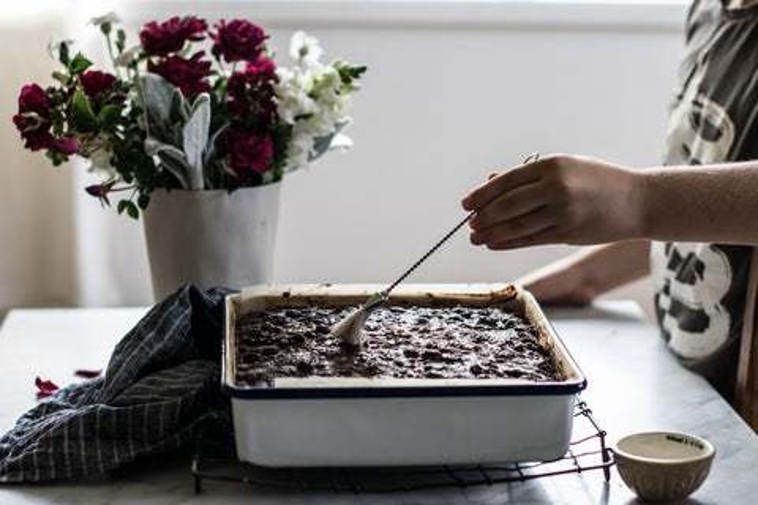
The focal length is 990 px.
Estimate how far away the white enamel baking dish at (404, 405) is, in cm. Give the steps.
Edges: (220, 380), (585, 380)
Actual size: about 35.5 cm
Apparent size = 585 - 220 = 365 px
Distance from the camera = focal length * actual size / apparent size = 990 * 35.5 / 365 = 96.3 cm
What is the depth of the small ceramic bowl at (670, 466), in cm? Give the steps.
Edges: (613, 457), (715, 457)
Actual size: about 10.2 cm
Apparent size = 715 - 613 = 102 px
Distance from the camera = focal length * actual size / apparent size = 990 * 10.2 / 102 = 99.0 cm
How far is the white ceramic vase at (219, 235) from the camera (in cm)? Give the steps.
Edges: (144, 237), (276, 237)
Actual size: about 19.0 cm
Apparent size = 276 - 144 = 132 px
Distance from the camera = focal length * actual size / apparent size = 990 * 19.0 / 132 = 142.5 cm
